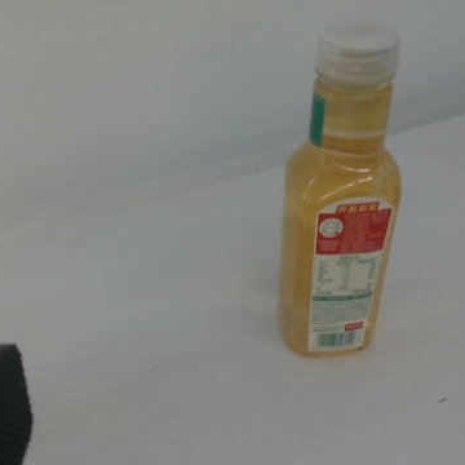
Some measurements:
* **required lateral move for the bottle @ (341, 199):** right
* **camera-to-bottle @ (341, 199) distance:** 30.9cm
